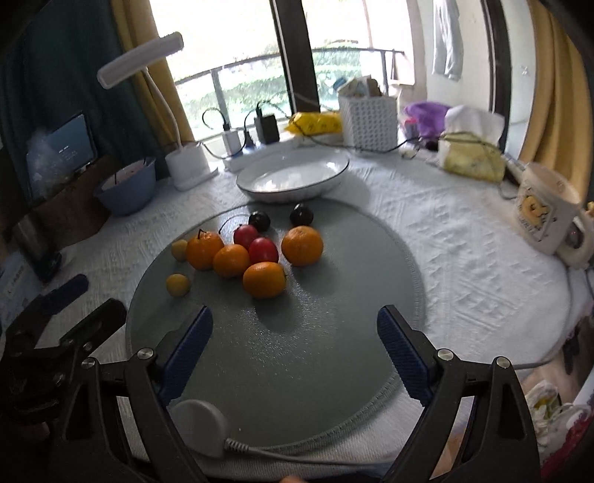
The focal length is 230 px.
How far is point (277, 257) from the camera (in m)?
0.218
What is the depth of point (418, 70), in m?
1.396
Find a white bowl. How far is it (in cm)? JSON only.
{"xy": [293, 178], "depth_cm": 35.8}
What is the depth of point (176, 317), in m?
0.197
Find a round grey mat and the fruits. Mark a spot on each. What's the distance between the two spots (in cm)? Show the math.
Round grey mat: pixel (334, 357), depth ≈ 14.9 cm
Fruits: pixel (253, 253), depth ≈ 21.7 cm
Difference in the image plane ≈ 10.0 cm
Depth difference = 21.7 − 14.9 = 6.8 cm
Total distance = √(difference in the image plane² + depth difference²) = √(10.0² + 6.8²) = 12.1 cm
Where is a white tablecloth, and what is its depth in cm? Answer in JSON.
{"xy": [464, 260], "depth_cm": 18.5}
